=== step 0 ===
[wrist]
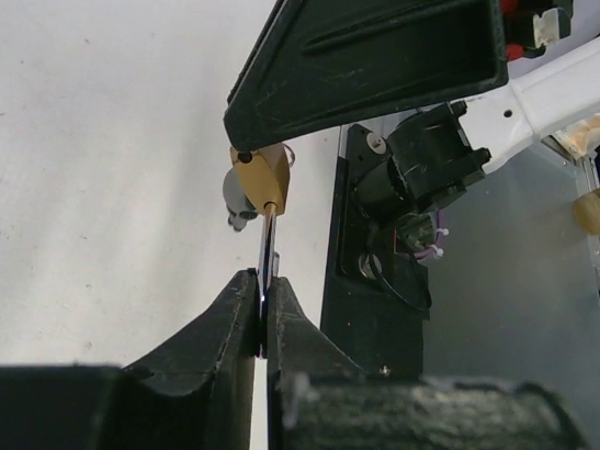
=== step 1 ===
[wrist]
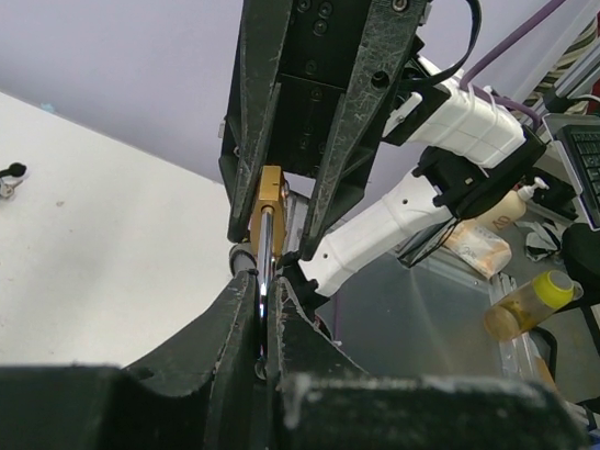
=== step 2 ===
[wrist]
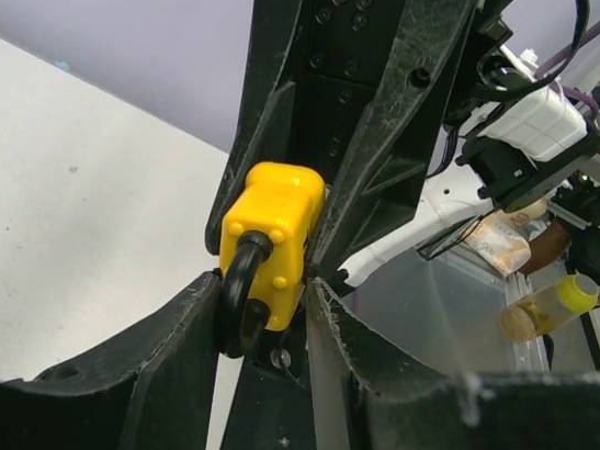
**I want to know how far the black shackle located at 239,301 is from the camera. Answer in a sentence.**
Relative to the camera, the black shackle located at 239,301 sits at a depth of 13.1 cm.

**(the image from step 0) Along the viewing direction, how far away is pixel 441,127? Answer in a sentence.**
Pixel 441,127 has a depth from the camera of 42.1 cm.

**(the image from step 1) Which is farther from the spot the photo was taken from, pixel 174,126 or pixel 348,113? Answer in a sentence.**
Of pixel 174,126 and pixel 348,113, the more remote from the camera is pixel 174,126.

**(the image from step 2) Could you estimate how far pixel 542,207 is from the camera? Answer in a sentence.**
Along the camera's viewing axis, pixel 542,207 is 108.6 cm out.

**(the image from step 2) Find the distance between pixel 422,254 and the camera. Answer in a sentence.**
The estimated depth of pixel 422,254 from the camera is 92.4 cm.

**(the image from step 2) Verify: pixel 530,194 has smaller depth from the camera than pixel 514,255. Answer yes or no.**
Yes

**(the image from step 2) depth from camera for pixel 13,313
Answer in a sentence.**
Pixel 13,313 has a depth from the camera of 51.7 cm.

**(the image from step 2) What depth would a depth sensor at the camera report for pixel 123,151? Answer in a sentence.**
The estimated depth of pixel 123,151 from the camera is 72.3 cm.

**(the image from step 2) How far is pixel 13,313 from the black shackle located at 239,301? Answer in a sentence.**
The segment joining pixel 13,313 and the black shackle located at 239,301 has a length of 49.9 cm.

